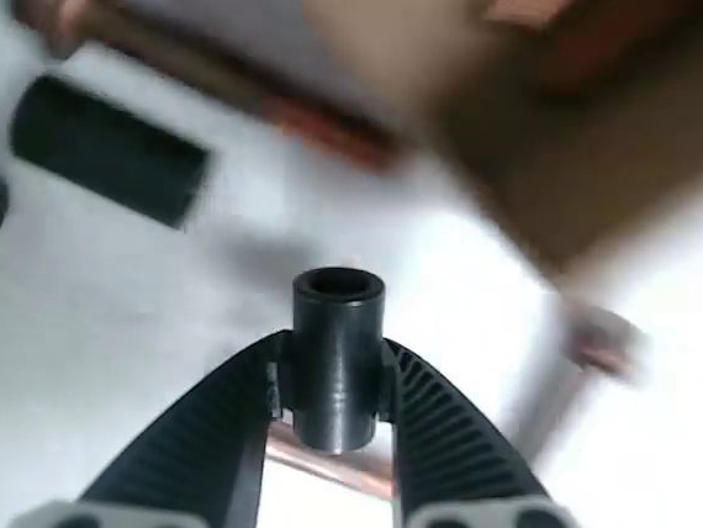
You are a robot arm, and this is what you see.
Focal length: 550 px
### How far does the spot at (38, 338) lie from the point of view of this shot, in metres? Digits only.
0.141

### Estimate depth: the spot at (428, 236). In metres, please. Digits only.
0.136

### how far behind the spot at (127, 473), depth-wise, is the spot at (1, 295), in metres? Digits only.
0.045

### If you stretched a string from the spot at (250, 369) straight to the spot at (428, 236), how long would it be, in metres? Digits only.
0.053

### The spot at (241, 77) — depth, in metres? Digits only.
0.113

